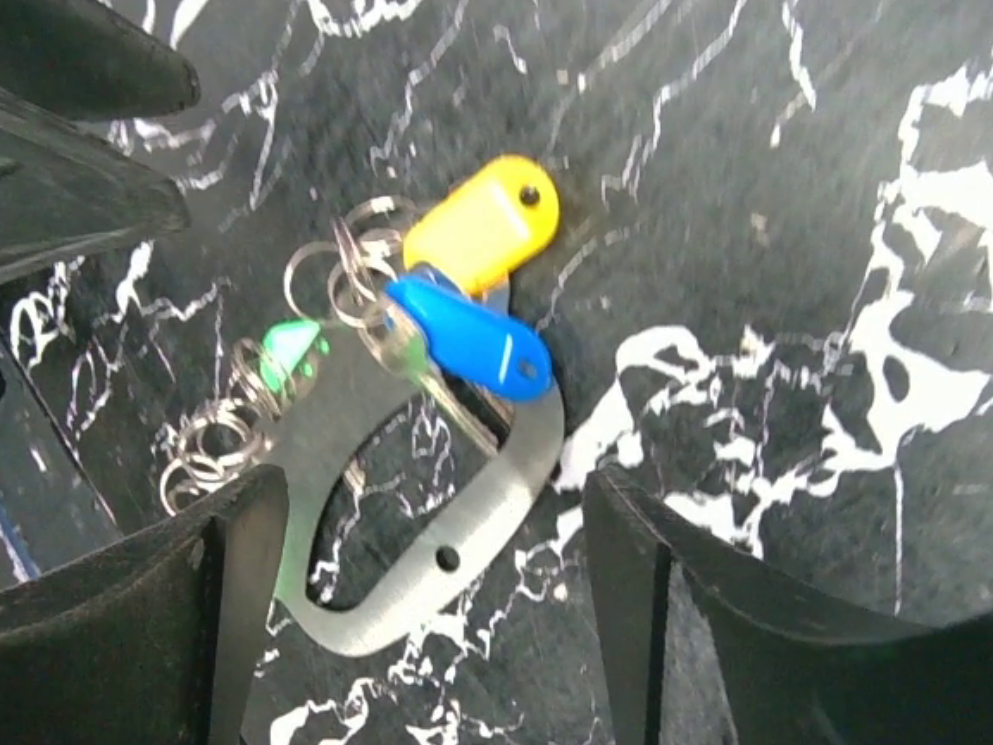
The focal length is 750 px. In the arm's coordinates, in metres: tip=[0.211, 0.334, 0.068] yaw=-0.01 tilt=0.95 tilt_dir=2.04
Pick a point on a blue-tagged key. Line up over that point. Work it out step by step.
Blue-tagged key: pixel (487, 347)
Going straight down, the gripper lands at: (545, 450)
Gap right in the picture: about -0.008 m
Gap up in the picture: about 0.026 m
Picture right, in the arm's axes = (cos(yaw), sin(yaw)) = (cos(-0.01), sin(-0.01)) = (1.000, -0.010)
Picture up, in the arm's axes = (-sin(yaw), cos(yaw)) = (0.010, 1.000)
Move = gap right * picture right + gap up * picture up = -0.008 * (1.000, -0.010) + 0.026 * (0.010, 1.000) = (-0.008, 0.026) m
Goal = tip + move = (0.211, 0.334) + (-0.008, 0.026) = (0.203, 0.360) m
Length of the move = sqrt((-0.008)^2 + 0.026^2) = 0.027 m
Lined up already (within 0.02 m)? 0.027 >= 0.02, so no
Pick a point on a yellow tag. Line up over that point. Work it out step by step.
Yellow tag: pixel (487, 230)
Going straight down, the gripper lands at: (545, 450)
Gap right in the picture: about -0.008 m
Gap up in the picture: about 0.054 m
Picture right, in the arm's axes = (cos(yaw), sin(yaw)) = (cos(-0.01), sin(-0.01)) = (1.000, -0.010)
Picture up, in the arm's axes = (-sin(yaw), cos(yaw)) = (0.010, 1.000)
Move = gap right * picture right + gap up * picture up = -0.008 * (1.000, -0.010) + 0.054 * (0.010, 1.000) = (-0.007, 0.054) m
Goal = tip + move = (0.211, 0.334) + (-0.007, 0.054) = (0.204, 0.388) m
Length of the move = sqrt((-0.007)^2 + 0.054^2) = 0.054 m
Lined up already (within 0.02 m)? 0.054 >= 0.02, so no
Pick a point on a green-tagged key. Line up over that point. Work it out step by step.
Green-tagged key: pixel (293, 335)
Going straight down, the gripper lands at: (545, 450)
Gap right in the picture: about -0.084 m
Gap up in the picture: about 0.030 m
Picture right, in the arm's axes = (cos(yaw), sin(yaw)) = (cos(-0.01), sin(-0.01)) = (1.000, -0.010)
Picture up, in the arm's axes = (-sin(yaw), cos(yaw)) = (0.010, 1.000)
Move = gap right * picture right + gap up * picture up = -0.084 * (1.000, -0.010) + 0.030 * (0.010, 1.000) = (-0.084, 0.031) m
Goal = tip + move = (0.211, 0.334) + (-0.084, 0.031) = (0.127, 0.365) m
Length of the move = sqrt((-0.084)^2 + 0.031^2) = 0.090 m
Lined up already (within 0.02 m)? 0.090 >= 0.02, so no
